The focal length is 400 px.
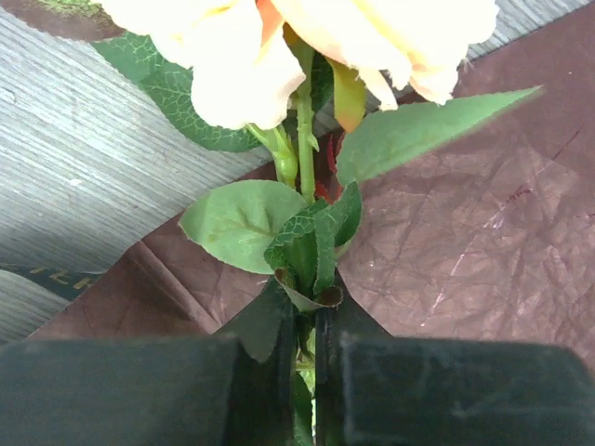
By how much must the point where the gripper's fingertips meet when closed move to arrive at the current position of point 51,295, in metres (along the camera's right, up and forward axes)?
(-0.096, -0.009, 0.005)

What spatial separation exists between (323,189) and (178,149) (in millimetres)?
49

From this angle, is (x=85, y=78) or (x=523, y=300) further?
(x=523, y=300)

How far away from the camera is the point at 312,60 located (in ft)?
0.311

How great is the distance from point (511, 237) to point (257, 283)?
95 mm

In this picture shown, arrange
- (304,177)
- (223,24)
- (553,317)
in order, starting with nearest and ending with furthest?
(223,24)
(304,177)
(553,317)

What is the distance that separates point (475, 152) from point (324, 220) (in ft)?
0.216

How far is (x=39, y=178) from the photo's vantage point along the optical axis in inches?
5.32

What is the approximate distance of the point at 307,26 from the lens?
0.075 meters

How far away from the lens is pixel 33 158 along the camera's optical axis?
0.132 meters

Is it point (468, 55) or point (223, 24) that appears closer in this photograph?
point (223, 24)

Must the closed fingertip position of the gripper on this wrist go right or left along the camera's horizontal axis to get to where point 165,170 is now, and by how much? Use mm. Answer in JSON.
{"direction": "left", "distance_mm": 46}

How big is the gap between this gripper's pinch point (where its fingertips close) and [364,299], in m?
0.027

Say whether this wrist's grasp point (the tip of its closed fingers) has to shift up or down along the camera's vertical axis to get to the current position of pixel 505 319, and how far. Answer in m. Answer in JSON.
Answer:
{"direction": "down", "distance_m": 0.020}

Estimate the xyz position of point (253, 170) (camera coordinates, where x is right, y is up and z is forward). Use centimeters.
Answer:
(-1.4, 1.7, 13.3)

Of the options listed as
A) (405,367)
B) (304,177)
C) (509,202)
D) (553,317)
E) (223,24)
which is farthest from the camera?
(553,317)

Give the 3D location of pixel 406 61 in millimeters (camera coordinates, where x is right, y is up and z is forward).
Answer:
(21, 31, 77)

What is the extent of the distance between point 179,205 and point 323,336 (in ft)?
0.263

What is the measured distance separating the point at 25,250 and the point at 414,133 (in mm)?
139

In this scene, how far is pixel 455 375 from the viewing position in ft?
0.101

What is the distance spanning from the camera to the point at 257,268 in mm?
114

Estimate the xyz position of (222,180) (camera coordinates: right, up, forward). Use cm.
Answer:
(-2.5, 1.4, 13.5)

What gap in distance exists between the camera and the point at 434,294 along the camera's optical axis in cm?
15.4

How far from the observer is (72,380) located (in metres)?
0.032

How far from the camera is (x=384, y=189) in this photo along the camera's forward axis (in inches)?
5.35

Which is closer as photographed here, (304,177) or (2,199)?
(304,177)

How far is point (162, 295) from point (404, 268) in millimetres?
88
